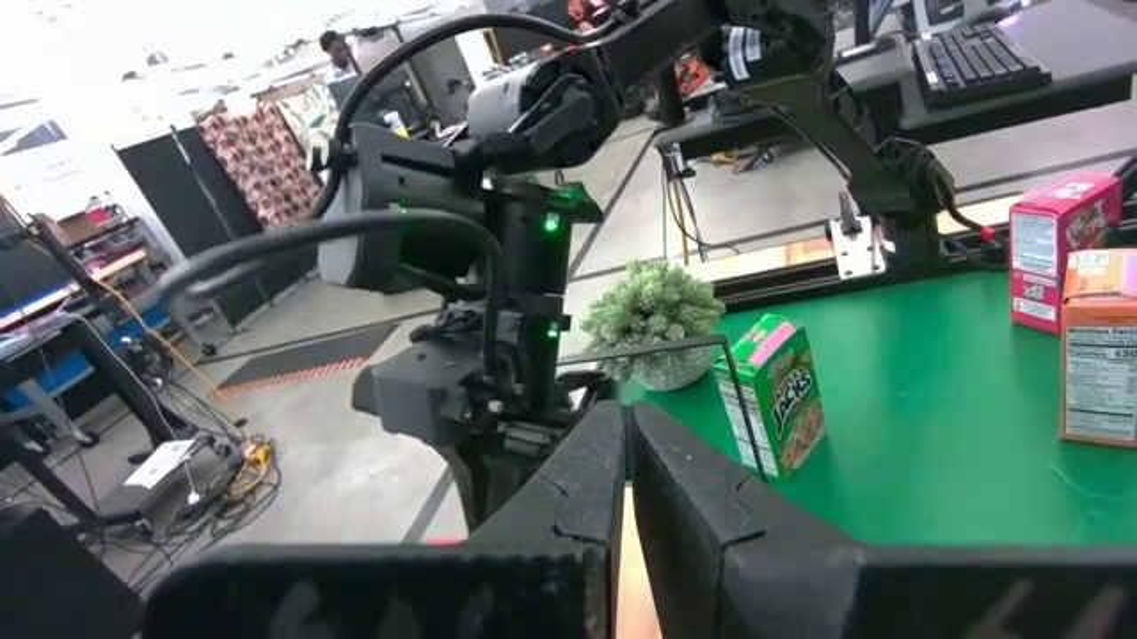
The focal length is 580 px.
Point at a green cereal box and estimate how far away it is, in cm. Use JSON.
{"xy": [771, 352], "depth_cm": 44.1}
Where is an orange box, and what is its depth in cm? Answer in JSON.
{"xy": [1098, 293], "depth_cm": 36.0}
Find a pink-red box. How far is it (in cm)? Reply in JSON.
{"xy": [1063, 215], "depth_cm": 45.8}
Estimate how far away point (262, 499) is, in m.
2.510
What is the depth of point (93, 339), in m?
2.630
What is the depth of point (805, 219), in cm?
292.0
